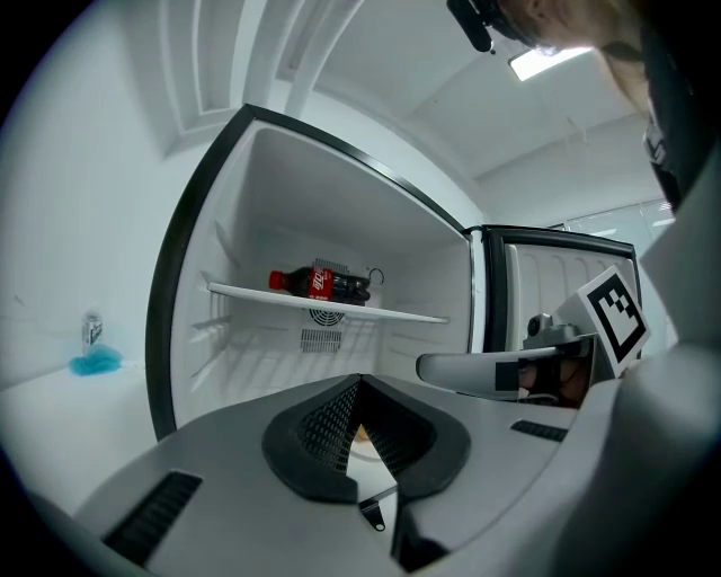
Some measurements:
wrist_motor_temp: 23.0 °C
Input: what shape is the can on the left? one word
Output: Cylindrical
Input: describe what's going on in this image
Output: A gripper is pointed at an open, mostly empty fridge, with part of a person visible at the upper right.
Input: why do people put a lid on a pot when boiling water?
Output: A lid traps heat and steam, so the water boils faster.
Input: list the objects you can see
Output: An open fridge, a bottle with a red label, a can, something blue, a black and white marker, gripper jaws, a ceiling light and part of a person.
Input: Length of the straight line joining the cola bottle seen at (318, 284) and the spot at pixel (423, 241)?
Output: Approximately 8.6 in.
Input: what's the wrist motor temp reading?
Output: The wrist motor temperature reads 23.0 °C.
